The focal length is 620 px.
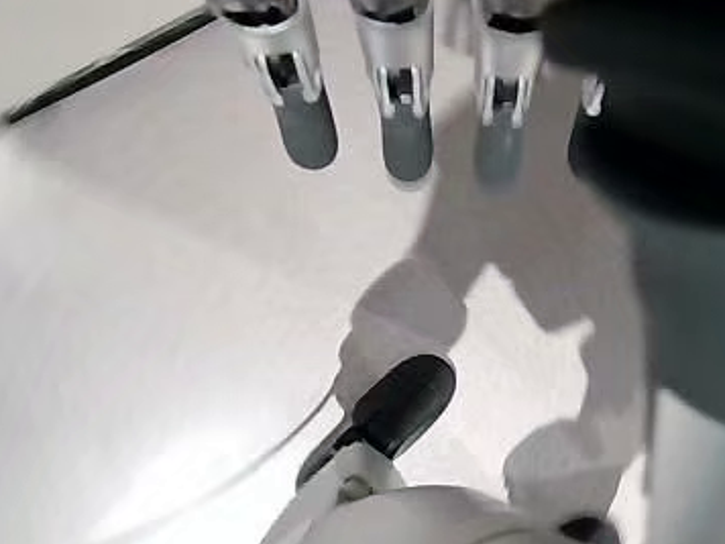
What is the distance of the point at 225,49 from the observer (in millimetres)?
693

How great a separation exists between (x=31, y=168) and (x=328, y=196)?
0.28 meters

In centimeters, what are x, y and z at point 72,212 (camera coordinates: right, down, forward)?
(-27.8, -5.3, 66.3)

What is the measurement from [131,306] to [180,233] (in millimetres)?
87

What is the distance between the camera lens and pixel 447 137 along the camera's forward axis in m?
0.69

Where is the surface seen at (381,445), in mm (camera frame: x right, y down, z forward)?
(18, 165, 581)

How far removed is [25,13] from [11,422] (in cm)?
36.2

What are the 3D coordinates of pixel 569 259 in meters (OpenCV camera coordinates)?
(0.230, -0.015, 0.680)

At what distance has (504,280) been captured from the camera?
2.214 feet

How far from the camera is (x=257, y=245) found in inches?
26.22

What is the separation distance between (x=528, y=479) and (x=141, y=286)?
0.45 meters

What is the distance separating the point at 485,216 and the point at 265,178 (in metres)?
0.23

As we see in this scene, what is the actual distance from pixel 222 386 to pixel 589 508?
1.365ft

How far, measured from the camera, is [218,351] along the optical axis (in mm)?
650

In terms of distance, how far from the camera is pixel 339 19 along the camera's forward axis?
70.9cm

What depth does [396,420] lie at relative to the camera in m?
0.59

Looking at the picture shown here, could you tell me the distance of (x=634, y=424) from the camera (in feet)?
2.16

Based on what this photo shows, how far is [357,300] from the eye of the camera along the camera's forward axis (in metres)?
0.66
